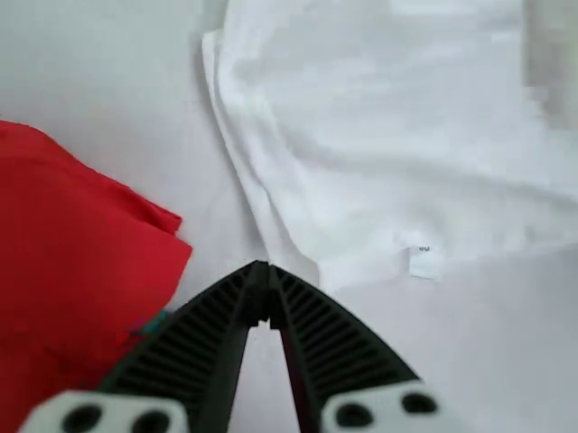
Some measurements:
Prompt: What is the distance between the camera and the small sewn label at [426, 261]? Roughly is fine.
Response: around 8 inches

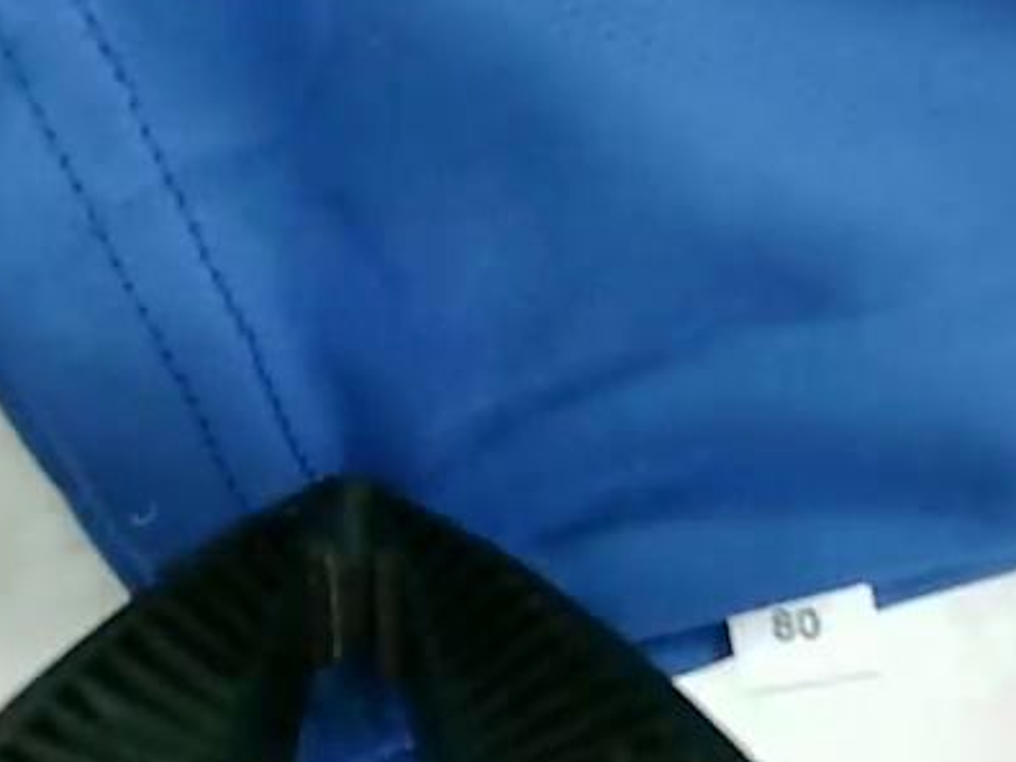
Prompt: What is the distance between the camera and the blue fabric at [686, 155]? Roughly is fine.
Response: around 5 inches

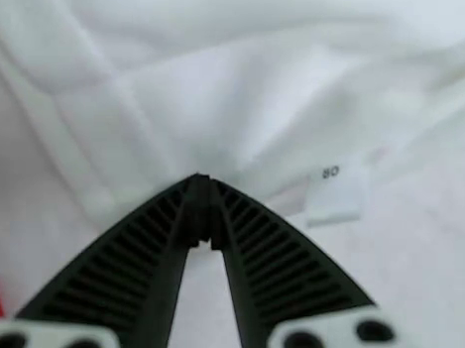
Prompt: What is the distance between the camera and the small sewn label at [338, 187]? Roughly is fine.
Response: around 6 inches

